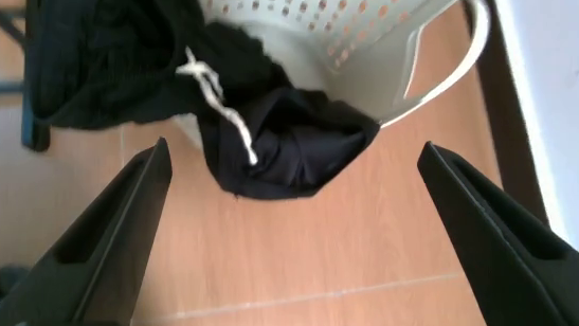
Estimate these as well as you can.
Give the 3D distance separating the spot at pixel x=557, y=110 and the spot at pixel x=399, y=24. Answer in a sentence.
I get 42.3 cm.
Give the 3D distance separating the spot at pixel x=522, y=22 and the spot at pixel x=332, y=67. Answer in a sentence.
I get 41.8 cm.
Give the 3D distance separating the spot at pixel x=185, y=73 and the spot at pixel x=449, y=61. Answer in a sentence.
I get 73.0 cm.
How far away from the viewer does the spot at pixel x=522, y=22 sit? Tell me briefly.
Maybe 76.0 cm.
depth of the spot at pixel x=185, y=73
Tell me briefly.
About 35.5 cm.
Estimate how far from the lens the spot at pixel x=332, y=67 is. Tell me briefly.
About 72.1 cm from the camera.
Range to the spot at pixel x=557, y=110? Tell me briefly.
70.9 cm.
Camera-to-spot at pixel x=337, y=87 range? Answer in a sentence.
The spot at pixel x=337, y=87 sits about 70.9 cm away.
